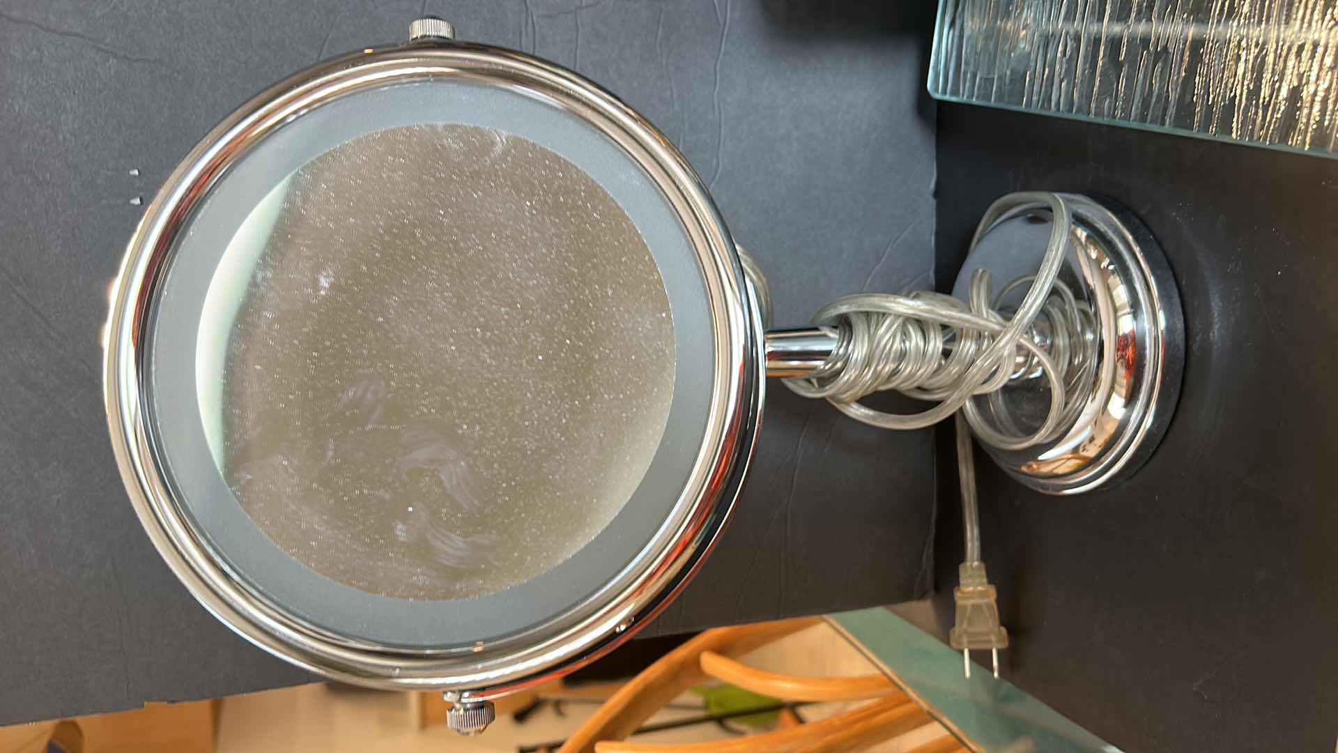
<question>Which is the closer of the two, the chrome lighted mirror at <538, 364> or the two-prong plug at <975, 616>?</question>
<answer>The chrome lighted mirror</answer>
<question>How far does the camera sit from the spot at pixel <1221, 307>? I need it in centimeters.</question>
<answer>46.4 cm</answer>
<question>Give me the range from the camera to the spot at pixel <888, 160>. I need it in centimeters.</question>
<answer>60.4 cm</answer>
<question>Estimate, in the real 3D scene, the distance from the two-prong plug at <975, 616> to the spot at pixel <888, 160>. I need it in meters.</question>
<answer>0.211 m</answer>
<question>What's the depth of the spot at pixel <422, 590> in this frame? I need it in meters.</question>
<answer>0.419 m</answer>
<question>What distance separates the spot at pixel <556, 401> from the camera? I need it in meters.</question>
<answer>0.426 m</answer>
